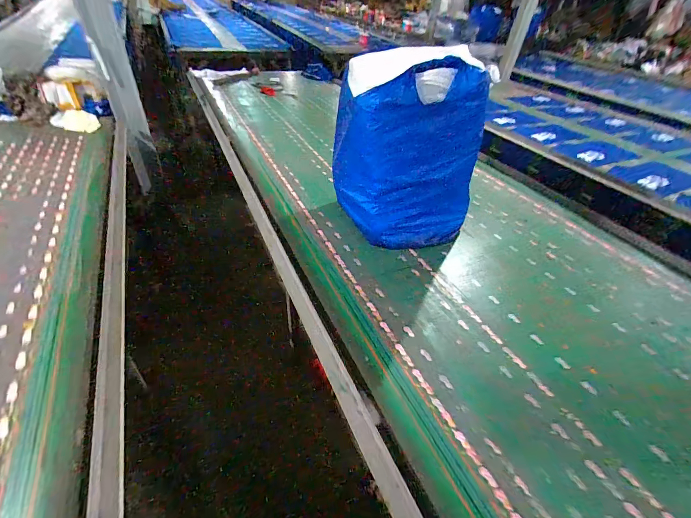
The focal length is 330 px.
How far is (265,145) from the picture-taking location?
76.09 inches

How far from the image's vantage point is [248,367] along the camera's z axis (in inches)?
29.26

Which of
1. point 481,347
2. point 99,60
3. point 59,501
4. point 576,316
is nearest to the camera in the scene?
point 59,501

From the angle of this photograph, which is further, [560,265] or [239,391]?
[560,265]

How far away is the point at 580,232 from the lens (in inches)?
52.11

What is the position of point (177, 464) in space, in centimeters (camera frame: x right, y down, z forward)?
(-31.6, 38.8, 61.4)

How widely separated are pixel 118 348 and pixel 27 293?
0.355 metres

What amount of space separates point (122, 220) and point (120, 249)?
0.189 meters

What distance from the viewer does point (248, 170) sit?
5.405 feet

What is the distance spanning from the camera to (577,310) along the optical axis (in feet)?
3.310

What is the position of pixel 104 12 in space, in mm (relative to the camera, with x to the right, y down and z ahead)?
(-1317, -1348, 1778)

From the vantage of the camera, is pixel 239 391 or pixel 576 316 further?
pixel 576 316

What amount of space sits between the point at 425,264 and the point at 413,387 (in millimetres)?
457

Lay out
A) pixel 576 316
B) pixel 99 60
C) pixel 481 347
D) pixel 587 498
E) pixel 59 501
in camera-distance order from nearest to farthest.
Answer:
pixel 59 501 → pixel 587 498 → pixel 481 347 → pixel 576 316 → pixel 99 60

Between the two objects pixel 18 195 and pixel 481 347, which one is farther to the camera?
pixel 18 195

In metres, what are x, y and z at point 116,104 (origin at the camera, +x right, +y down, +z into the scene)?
(-1.383, -0.933, 1.968)

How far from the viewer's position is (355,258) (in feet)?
3.616

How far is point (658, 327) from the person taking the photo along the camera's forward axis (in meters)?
0.918

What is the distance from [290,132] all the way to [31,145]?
134.2 cm

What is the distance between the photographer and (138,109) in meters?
2.007

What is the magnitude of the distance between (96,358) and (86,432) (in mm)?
161

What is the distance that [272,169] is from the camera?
1615mm

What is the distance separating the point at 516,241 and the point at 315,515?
1.063 metres
